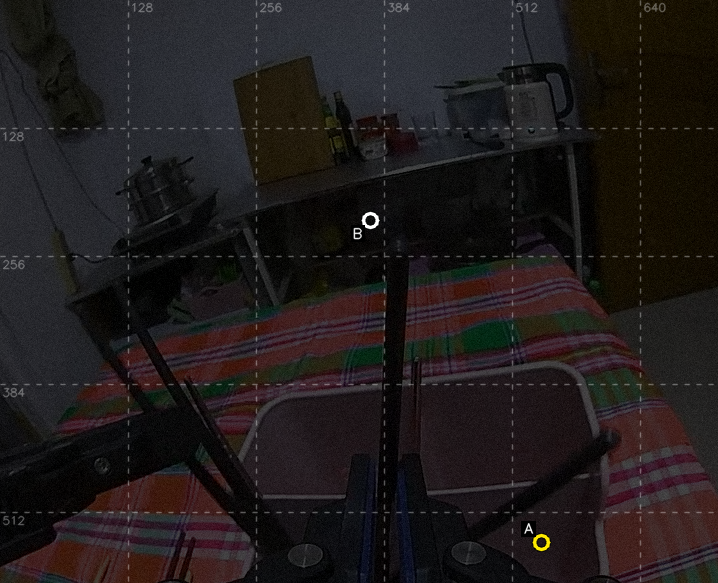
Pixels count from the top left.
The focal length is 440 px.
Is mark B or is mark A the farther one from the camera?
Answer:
mark B
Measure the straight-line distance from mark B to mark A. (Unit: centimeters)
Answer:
146cm
